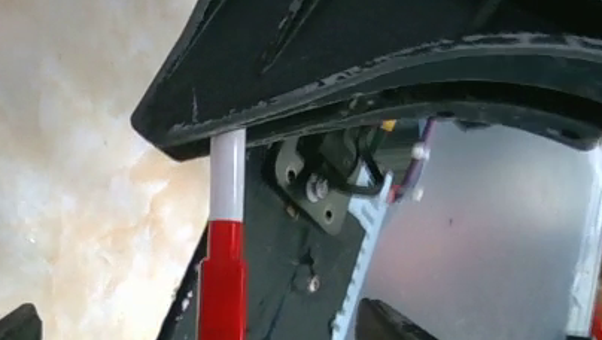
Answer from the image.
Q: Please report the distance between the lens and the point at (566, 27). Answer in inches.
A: 5.9
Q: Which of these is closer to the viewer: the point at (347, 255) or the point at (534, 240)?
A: point at (347, 255)
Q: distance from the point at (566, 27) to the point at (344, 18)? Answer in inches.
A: 1.9
